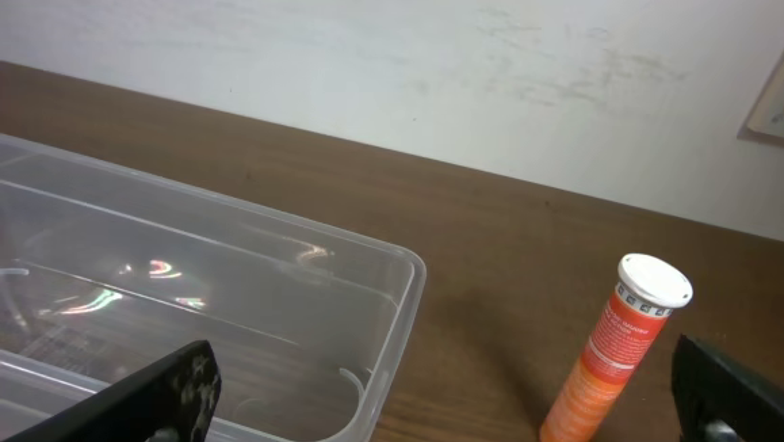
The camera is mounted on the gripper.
**Which direction, right or left, do you sweep the orange Redoxon tube to get it closer to the gripper, as the camera sees it?**
left

**Is the container at x=152, y=265 closer to the image's right edge than to its left edge?**
no

**To tow the orange Redoxon tube further from the centre of the photo, which side of it should the rope be tied to, right or left?**
right

